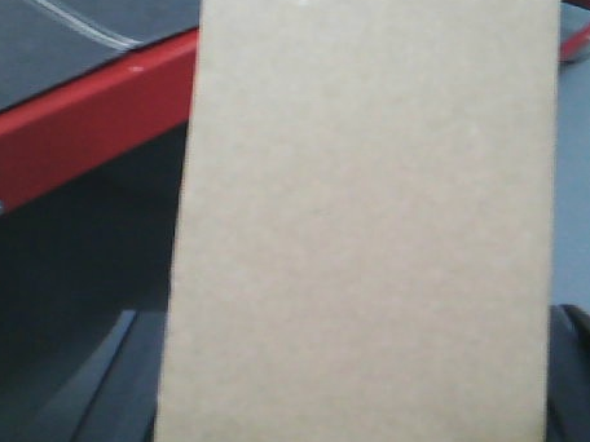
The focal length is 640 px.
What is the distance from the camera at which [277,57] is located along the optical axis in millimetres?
84

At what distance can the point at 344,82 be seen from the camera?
0.08m

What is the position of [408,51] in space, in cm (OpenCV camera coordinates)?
(1.5, -2.3, 8.3)

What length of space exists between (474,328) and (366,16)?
4.3 centimetres

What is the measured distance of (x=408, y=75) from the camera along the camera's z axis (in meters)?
0.08

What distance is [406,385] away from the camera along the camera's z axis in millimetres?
80

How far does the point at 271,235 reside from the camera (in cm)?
8.2

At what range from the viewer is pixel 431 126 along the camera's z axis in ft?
0.27

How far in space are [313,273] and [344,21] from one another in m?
0.03

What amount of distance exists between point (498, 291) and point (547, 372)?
0.02 m

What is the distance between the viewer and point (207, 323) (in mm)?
82

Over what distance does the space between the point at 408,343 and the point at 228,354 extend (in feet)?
0.07

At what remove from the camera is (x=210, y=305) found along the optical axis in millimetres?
82

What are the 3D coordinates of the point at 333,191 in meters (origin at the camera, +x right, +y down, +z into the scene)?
(0.005, -0.004, 0.082)

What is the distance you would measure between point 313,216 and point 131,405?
0.109ft

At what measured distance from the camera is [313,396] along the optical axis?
0.08 m

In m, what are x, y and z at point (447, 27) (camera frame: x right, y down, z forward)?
(0.020, -0.026, 0.084)

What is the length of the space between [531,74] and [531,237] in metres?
0.02
